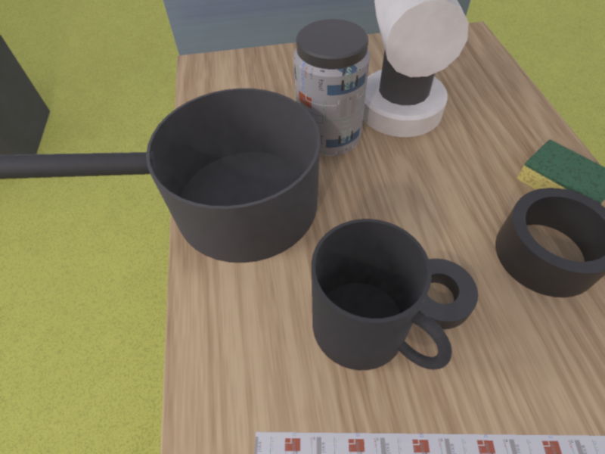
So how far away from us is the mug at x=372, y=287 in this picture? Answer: 40.5 centimetres
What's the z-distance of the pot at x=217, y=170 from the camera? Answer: 50.4 centimetres
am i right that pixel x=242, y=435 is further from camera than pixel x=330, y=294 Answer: no
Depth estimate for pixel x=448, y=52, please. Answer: 44.6 centimetres
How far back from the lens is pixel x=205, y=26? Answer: 71.2 centimetres
